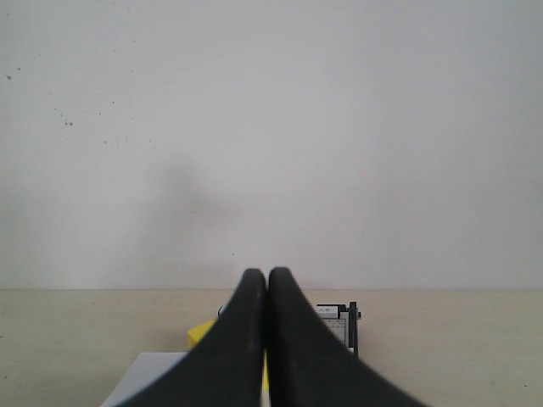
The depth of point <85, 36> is 70.3 cm.
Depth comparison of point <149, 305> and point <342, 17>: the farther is point <149, 305>.
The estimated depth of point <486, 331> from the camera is 55.7 cm.
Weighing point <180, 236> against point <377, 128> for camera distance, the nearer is point <377, 128>.
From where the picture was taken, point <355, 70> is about 62.6 cm away.
